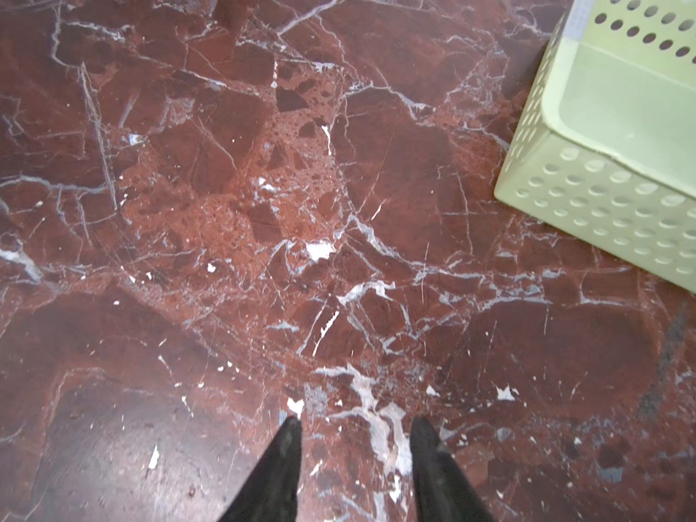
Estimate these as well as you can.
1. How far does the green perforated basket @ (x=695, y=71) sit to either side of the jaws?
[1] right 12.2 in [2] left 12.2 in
[1]
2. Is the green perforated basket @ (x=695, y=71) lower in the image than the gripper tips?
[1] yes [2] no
[2]
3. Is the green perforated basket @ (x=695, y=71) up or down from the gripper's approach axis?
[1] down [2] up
[2]
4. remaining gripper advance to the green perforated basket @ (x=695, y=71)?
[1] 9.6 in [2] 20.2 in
[1]
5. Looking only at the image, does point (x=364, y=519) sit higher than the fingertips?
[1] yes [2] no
[2]
